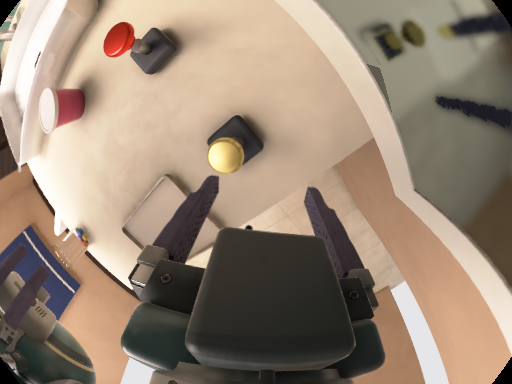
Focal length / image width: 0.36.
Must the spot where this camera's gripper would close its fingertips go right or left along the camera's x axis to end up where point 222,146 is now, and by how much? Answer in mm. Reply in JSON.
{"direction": "left", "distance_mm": 40}

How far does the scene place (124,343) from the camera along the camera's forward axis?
0.093 ft

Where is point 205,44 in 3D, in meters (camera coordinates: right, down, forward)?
(-0.072, -0.209, 0.194)

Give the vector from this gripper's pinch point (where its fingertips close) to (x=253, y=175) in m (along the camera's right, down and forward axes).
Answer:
(-0.010, -0.023, 0.115)

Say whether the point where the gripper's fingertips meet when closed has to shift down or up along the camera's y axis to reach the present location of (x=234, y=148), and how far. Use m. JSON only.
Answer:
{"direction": "up", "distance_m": 0.041}

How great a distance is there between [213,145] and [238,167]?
1.37 inches

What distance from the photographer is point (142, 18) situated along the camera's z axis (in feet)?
0.530

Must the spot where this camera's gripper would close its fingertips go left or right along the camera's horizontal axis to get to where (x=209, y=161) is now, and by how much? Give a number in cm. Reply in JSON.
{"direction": "left", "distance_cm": 5.5}

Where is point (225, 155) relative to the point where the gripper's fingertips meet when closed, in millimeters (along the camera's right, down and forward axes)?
(-38, -35, 16)

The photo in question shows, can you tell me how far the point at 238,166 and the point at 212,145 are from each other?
35 millimetres

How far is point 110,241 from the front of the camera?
0.387m

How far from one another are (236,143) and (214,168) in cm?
3.6

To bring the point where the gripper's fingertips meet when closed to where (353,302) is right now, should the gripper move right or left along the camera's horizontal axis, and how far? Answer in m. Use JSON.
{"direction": "right", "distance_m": 0.028}

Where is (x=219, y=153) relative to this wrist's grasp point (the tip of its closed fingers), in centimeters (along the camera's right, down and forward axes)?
(-4.4, -3.7, 1.5)

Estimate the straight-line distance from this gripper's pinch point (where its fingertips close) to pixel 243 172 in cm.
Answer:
11.9

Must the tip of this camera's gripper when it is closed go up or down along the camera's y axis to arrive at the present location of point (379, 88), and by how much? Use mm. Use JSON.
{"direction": "up", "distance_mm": 72}

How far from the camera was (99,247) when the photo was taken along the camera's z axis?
0.410 m

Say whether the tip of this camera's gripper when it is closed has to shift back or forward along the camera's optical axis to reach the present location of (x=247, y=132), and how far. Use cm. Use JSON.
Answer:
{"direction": "forward", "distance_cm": 6.5}

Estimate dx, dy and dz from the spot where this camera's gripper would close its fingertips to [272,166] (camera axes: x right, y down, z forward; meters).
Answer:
(0.019, -0.036, 0.107)

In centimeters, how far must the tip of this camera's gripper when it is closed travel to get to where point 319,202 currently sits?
5.4
